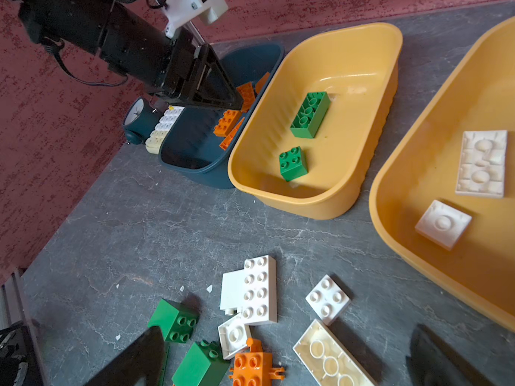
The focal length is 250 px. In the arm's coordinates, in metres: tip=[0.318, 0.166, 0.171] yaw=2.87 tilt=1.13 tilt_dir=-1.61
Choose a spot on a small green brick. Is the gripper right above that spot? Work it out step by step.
Small green brick: pixel (292, 162)
Going straight down, the gripper lands at: (359, 369)
Error right in the image ≈ -0.046 m
Error up in the image ≈ 0.210 m
Image right, in the arm's axes = (cos(yaw), sin(yaw)) = (cos(2.87), sin(2.87)) = (-0.963, 0.268)
Image up, in the arm's axes = (-sin(yaw), cos(yaw)) = (-0.268, -0.963)
Move = error right × image right + error up × image up = -0.046 × (-0.963, 0.268) + 0.210 × (-0.268, -0.963) = (-0.012, -0.215) m
New position = tip + move = (0.318, 0.166) + (-0.012, -0.215) = (0.306, -0.049) m
Distance to move = √((-0.012)² + (-0.215)²) = 0.215 m
Lined up (within 0.02 m)? 0.215 ≥ 0.02, so no
